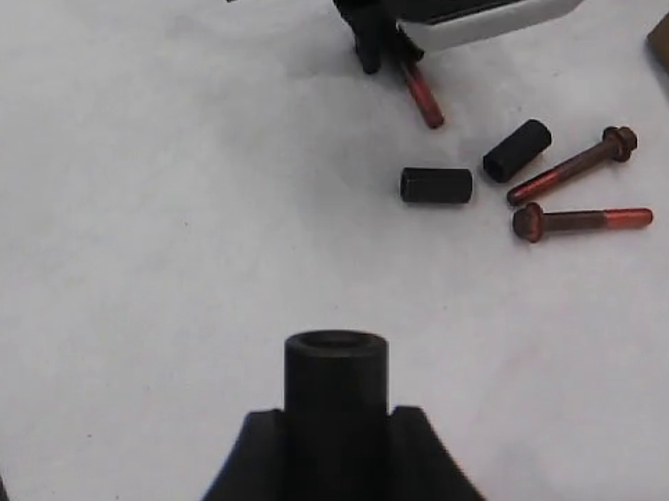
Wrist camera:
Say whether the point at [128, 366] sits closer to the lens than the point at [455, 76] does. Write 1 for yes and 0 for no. 1
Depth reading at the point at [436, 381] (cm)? 33.4
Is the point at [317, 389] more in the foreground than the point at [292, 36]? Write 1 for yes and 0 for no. 1
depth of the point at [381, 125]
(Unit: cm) 36.6
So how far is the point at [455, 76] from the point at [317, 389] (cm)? 30.3
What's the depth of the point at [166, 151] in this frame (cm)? 35.2
